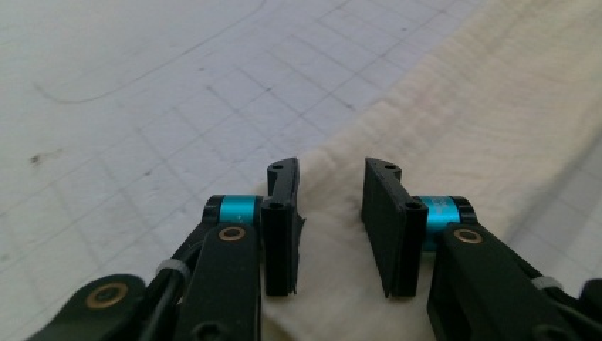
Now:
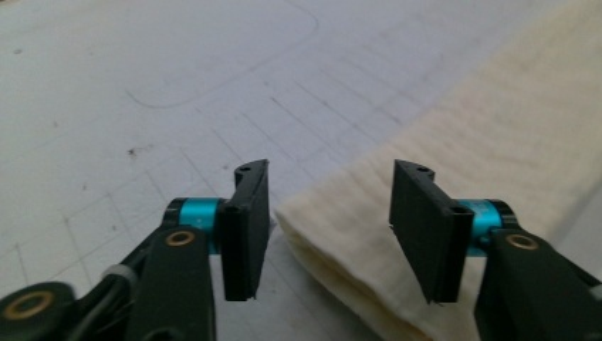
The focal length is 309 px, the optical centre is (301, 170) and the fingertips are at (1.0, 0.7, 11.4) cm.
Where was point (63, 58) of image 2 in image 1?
out of view
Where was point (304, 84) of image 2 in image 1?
[246, 68]
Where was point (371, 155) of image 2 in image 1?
[319, 149]
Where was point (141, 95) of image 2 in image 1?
[52, 89]
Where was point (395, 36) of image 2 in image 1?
[353, 7]
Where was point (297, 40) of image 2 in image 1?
[241, 15]
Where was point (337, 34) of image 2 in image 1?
[287, 7]
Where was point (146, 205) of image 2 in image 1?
[49, 226]
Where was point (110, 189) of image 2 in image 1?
[3, 208]
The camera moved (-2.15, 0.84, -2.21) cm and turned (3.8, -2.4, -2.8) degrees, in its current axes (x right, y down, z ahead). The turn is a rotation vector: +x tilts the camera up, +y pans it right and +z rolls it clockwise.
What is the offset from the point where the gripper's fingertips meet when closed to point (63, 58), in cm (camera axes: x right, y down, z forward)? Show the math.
In image 1: out of view, so can't triangulate
Estimated depth ≈ 21.7 cm
Right of the camera ≈ -16.9 cm
Down from the camera ≈ -7.9 cm
From the fingertips = (right, down, depth) - fingertips = (-16.9, -7.9, 21.7) - (1.0, 0.7, 11.4) = (-17.9, -8.6, 10.3) cm
Between the fingers? no
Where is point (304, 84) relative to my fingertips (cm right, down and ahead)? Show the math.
In image 1: (246, 68)
Lens distortion: small
Corrected for the turn = (246, 68) rotated by (-3.8, 2.4, 2.8) degrees = (265, 89)
Disparity in x = 265 - 304 = -39 px
Pixels from centre = 265 - 301 = -36 px
Depth = (focal length * move right - pixels from centre * move ahead) / disparity = (309 * (-2.15) - (-36) * (-2.21)) / (-39) = (-664.35 - 79.56) / (-39) = -743.91 / (-39) = 19.1 cm
Right of the camera = (x - centre x) * depth / focal length = (304 - 301) * 19.1 / 309 = 0.2 cm
Down from the camera = (y - centre y) * depth / focal length = (84 - 170) * 19.1 / 309 = -5.3 cm
From the fingertips = (right, down, depth) - fingertips = (0.2, -5.3, 19.1) - (1.0, 0.7, 11.4) = (-0.8, -6.0, 7.7) cm
Between the fingers? no
